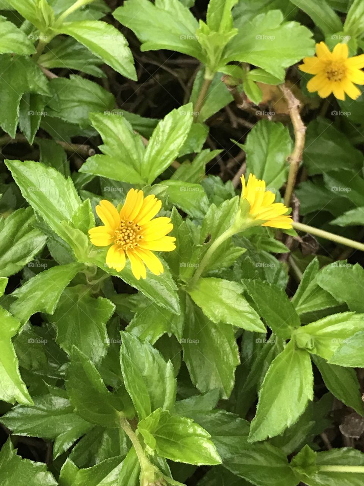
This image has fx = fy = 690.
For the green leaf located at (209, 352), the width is 1.7 centimetres.
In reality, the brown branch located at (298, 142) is 0.3 centimetres wide.
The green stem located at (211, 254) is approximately 0.2 centimetres in width.
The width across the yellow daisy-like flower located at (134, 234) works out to 2.6 centimetres.
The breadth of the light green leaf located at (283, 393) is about 1.5 centimetres.
